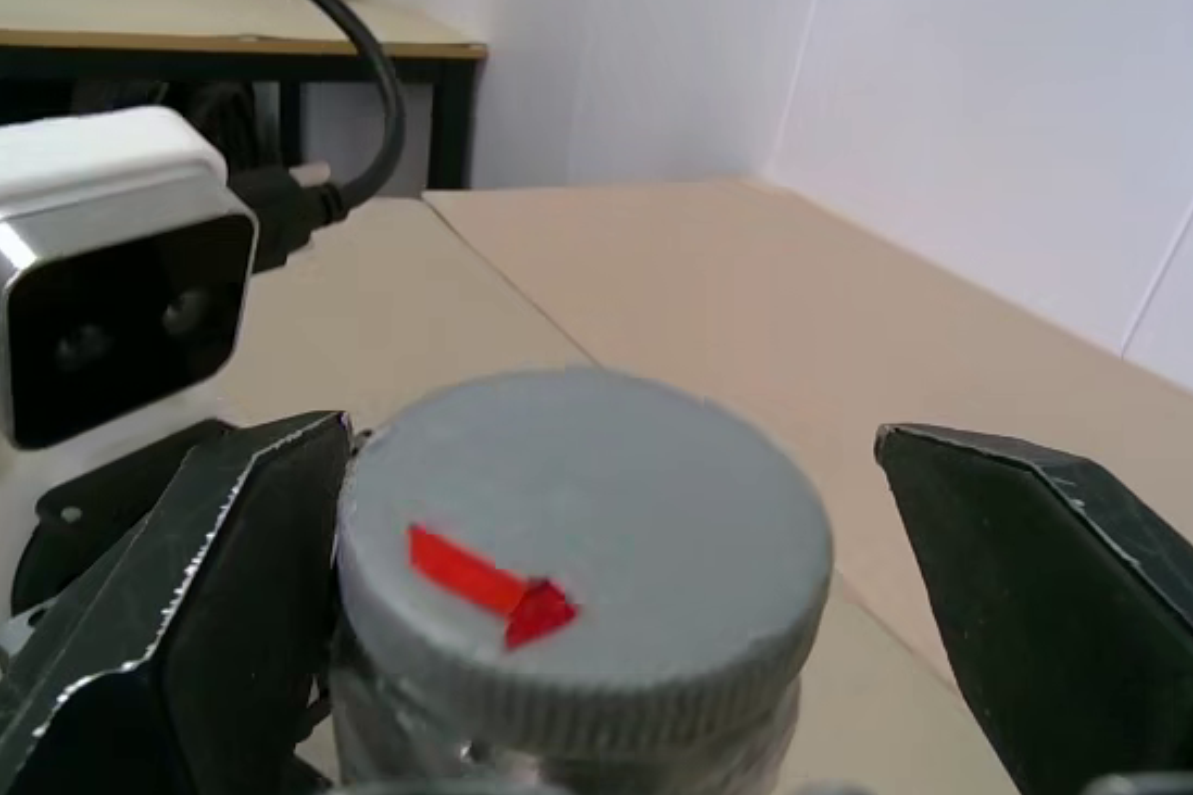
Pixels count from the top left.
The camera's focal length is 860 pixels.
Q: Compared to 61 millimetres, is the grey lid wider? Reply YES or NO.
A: NO
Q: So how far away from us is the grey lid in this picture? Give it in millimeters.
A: roughly 81 millimetres
